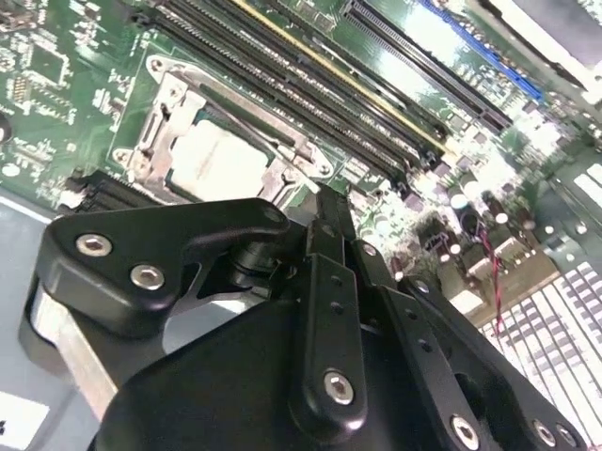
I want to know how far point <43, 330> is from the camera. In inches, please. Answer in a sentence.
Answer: In this image, the depth of point <43, 330> is roughly 2.9 inches.
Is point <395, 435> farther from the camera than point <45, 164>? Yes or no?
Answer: No
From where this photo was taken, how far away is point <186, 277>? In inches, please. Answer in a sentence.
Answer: From the lens, point <186, 277> is about 3.7 inches away.
